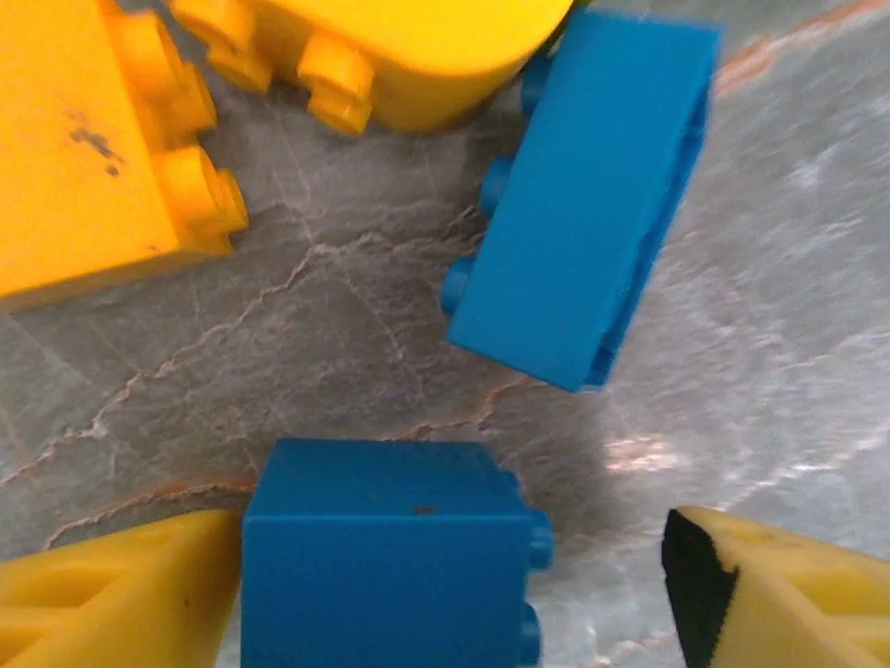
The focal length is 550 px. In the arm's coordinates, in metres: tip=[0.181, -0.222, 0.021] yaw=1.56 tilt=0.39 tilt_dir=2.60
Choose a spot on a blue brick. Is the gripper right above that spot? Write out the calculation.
Blue brick: pixel (383, 558)
Going straight down, the gripper lands at: (445, 538)
Offset right in the image ≈ -0.012 m
Offset up in the image ≈ 0.009 m (measured in the arm's xy plane; from this camera angle, the point appears below the landing spot)
Image right, in the arm's axes = (cos(yaw), sin(yaw)) = (cos(1.56), sin(1.56)) = (0.011, 1.000)
Image up, in the arm's axes = (-sin(yaw), cos(yaw)) = (-1.000, 0.011)
Move = offset right * image right + offset up * image up = -0.012 * (0.011, 1.000) + 0.009 * (-1.000, 0.011) = (-0.009, -0.012) m
New position = tip + move = (0.181, -0.222) + (-0.009, -0.012) = (0.172, -0.234) m
Length of the move = sqrt((-0.009)^2 + (-0.012)^2) = 0.015 m
Lined up (within 0.02 m)? 0.015 < 0.02, so yes
